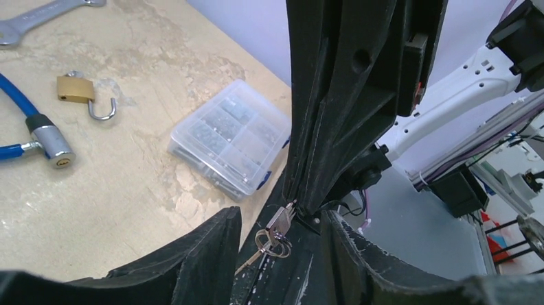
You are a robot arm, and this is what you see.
1. Estimate how far the padlock at pixel <75, 90> sits to the left or right of the gripper tips.
[1] left: 26 cm
[2] right: 26 cm
[1] left: 26 cm
2. What's the distance from my viewpoint to the padlock at pixel <75, 90>?
[1] 62 cm
[2] 36 cm
[2] 36 cm
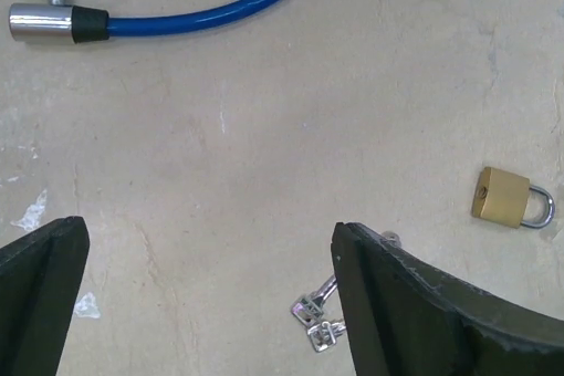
3. Estimate how far the brass padlock sits to the left or right of the gripper tips.
[1] right: 19 cm
[2] left: 19 cm
[1] right: 19 cm
4. What's the distance from my viewpoint to the brass padlock?
[1] 21 cm
[2] 51 cm
[3] 33 cm
[3] 33 cm
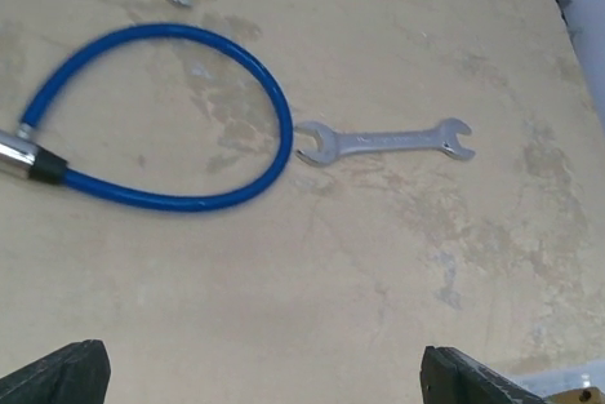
5. Estimate how far the silver wrench at pixel <338, 145> sits to the left or right of the gripper tips.
[1] left: 5 cm
[2] right: 5 cm
[2] right: 5 cm
6. What's the distance from my viewpoint to the silver wrench at pixel <338, 145>?
[1] 52 cm
[2] 31 cm
[1] 52 cm
